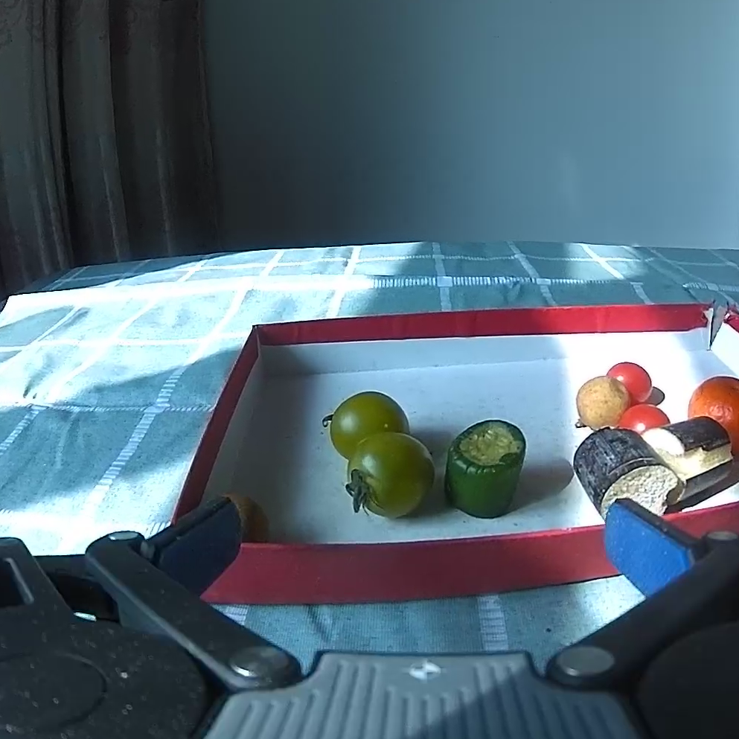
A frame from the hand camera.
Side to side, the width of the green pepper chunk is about 3 centimetres.
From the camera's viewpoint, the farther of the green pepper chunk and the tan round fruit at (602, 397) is the tan round fruit.
